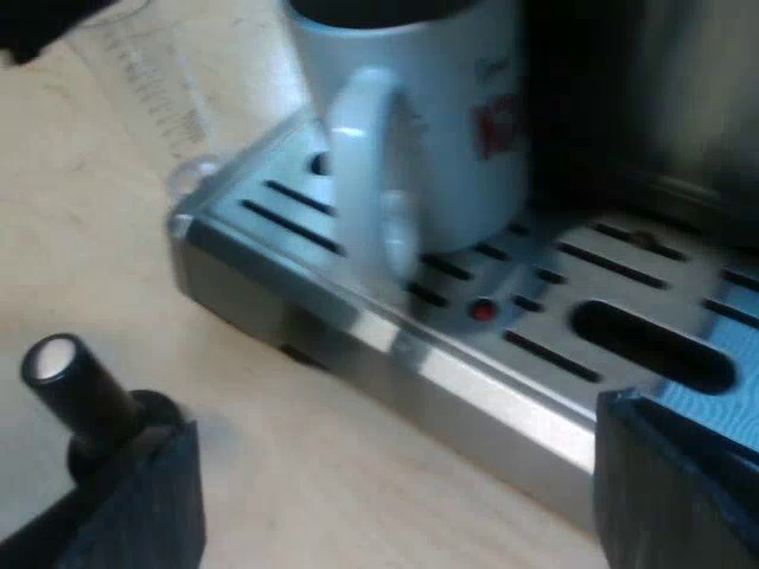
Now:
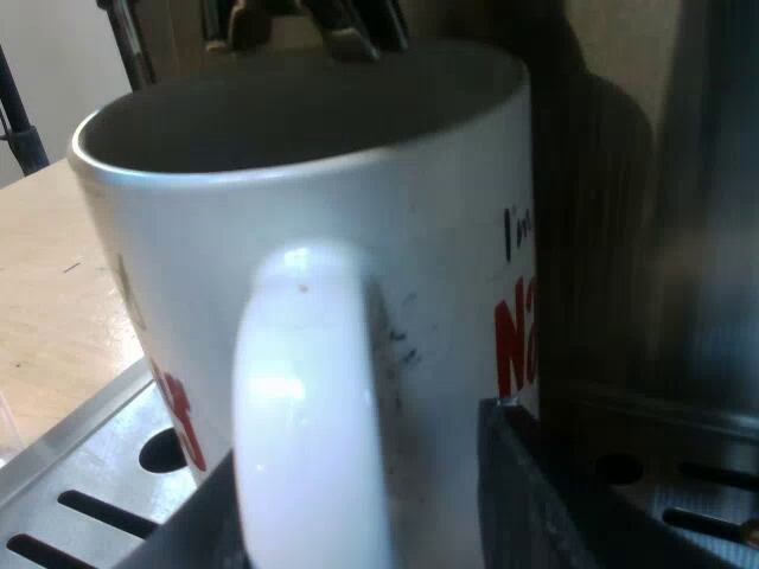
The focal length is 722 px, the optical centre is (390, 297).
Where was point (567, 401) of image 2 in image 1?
[566, 159]
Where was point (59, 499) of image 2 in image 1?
[264, 184]
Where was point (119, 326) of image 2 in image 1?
[277, 76]
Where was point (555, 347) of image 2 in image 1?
[564, 124]
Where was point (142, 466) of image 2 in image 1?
[308, 171]
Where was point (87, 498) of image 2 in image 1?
[278, 185]
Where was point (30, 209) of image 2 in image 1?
out of view
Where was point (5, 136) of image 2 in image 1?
out of view
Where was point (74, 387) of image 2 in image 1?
[249, 119]
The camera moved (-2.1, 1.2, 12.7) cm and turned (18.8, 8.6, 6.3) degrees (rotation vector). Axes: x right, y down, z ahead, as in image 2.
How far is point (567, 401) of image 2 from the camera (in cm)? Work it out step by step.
In image 1: (566, 159)
Lens distortion: small
Without the rotation = (566, 159) rotated by (-18.8, -8.6, -6.3) degrees = (450, 387)
Parallax in x = 450 − 567 = -117 px
Pixels from centre = 450 − 390 = 60 px
Depth = (focal length × move right − pixels from centre × move ahead) ÷ parallax = (722 × (-2.1) − 60 × 12.7) ÷ (-117) = (-1516.2 − 762) ÷ (-117) = -2278.2 ÷ (-117) = 19.5 cm
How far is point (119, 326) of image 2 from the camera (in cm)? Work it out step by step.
In image 1: (277, 76)
Lens distortion: small
Without the rotation = (277, 76) rotated by (-18.8, -8.6, -6.3) degrees = (158, 335)
Parallax in x = 158 − 119 = 39 px
Pixels from centre = 158 − 390 = -232 px
Depth = (focal length × move right − pixels from centre × move ahead) ÷ parallax = (722 × (-2.1) − (-232) × 12.7) ÷ 39 = (-1516.2 − (-2946.4)) ÷ 39 = 1430.2 ÷ 39 = 36.7 cm
